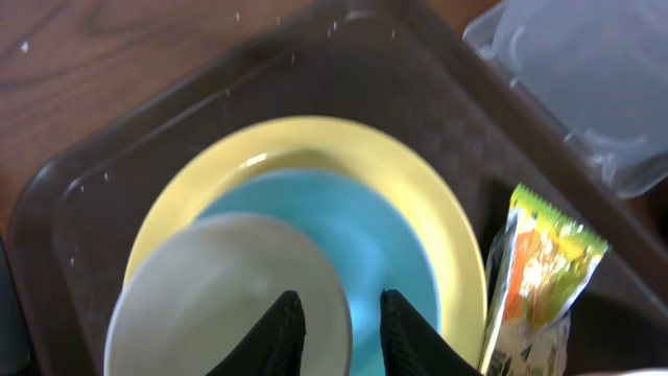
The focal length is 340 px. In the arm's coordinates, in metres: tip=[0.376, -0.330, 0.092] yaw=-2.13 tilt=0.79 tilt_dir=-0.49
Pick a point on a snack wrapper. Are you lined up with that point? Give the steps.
Snack wrapper: at (546, 254)
Going straight down, the gripper lands at: (346, 306)
Gap right in the image ≈ 0.102 m
Gap up in the image ≈ 0.026 m
Image right, in the arm's axes = (cos(yaw), sin(yaw)) = (cos(-2.13), sin(-2.13)) = (-0.531, -0.848)
Image up, in the arm's axes = (-sin(yaw), cos(yaw)) = (0.848, -0.531)
Move = gap right × image right + gap up × image up = 0.102 × (-0.531, -0.848) + 0.026 × (0.848, -0.531) = (-0.032, -0.100) m
Goal = tip + move = (0.376, -0.330) + (-0.032, -0.100) = (0.344, -0.430) m
Distance to move = √((-0.032)² + (-0.100)²) = 0.105 m
Lined up (within 0.02 m)? 0.105 ≥ 0.02, so no
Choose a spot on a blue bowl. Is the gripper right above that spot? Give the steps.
Blue bowl: at (351, 222)
Going straight down, the gripper lands at: (346, 306)
Gap right in the image ≈ 0.004 m
Gap up in the image ≈ 0.038 m
Image right, in the arm's axes = (cos(yaw), sin(yaw)) = (cos(-2.13), sin(-2.13)) = (-0.531, -0.848)
Image up, in the arm's axes = (-sin(yaw), cos(yaw)) = (0.848, -0.531)
Move = gap right × image right + gap up × image up = 0.004 × (-0.531, -0.848) + 0.038 × (0.848, -0.531) = (0.030, -0.024) m
Goal = tip + move = (0.376, -0.330) + (0.030, -0.024) = (0.406, -0.354) m
Distance to move = √(0.030² + (-0.024)²) = 0.038 m
Lined up (within 0.02 m)? 0.038 ≥ 0.02, so no
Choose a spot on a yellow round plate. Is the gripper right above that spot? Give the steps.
Yellow round plate: at (328, 144)
Going straight down, the gripper lands at: (346, 306)
Gap right in the image ≈ -0.010 m
Gap up in the image ≈ 0.089 m
Image right, in the arm's axes = (cos(yaw), sin(yaw)) = (cos(-2.13), sin(-2.13)) = (-0.531, -0.848)
Image up, in the arm's axes = (-sin(yaw), cos(yaw)) = (0.848, -0.531)
Move = gap right × image right + gap up × image up = -0.010 × (-0.531, -0.848) + 0.089 × (0.848, -0.531) = (0.081, -0.039) m
Goal = tip + move = (0.376, -0.330) + (0.081, -0.039) = (0.457, -0.369) m
Distance to move = √(0.081² + (-0.039)²) = 0.090 m
Lined up (within 0.02 m)? 0.090 ≥ 0.02, so no
